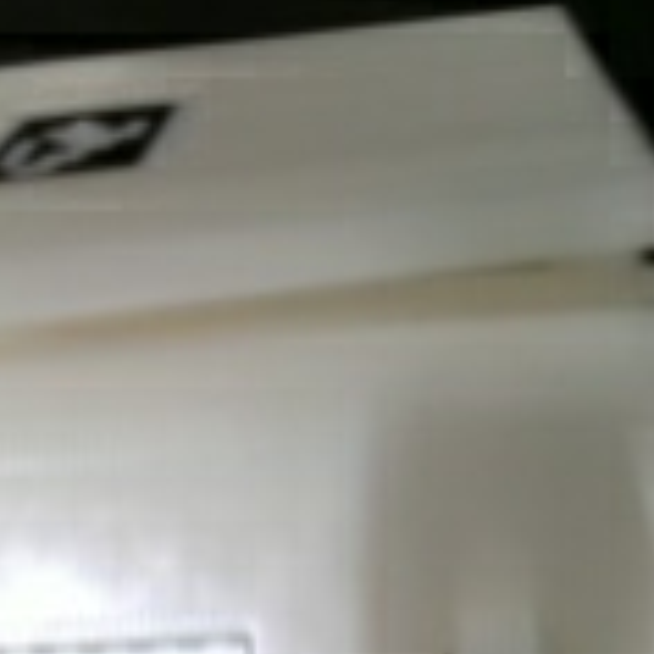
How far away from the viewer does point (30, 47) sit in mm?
138

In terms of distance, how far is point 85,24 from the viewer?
0.14 meters

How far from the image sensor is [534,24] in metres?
0.13

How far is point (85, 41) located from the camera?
137mm

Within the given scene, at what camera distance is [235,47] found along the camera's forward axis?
13.4 cm

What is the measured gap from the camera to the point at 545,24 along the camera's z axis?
0.419 ft

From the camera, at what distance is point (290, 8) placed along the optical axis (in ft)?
0.44
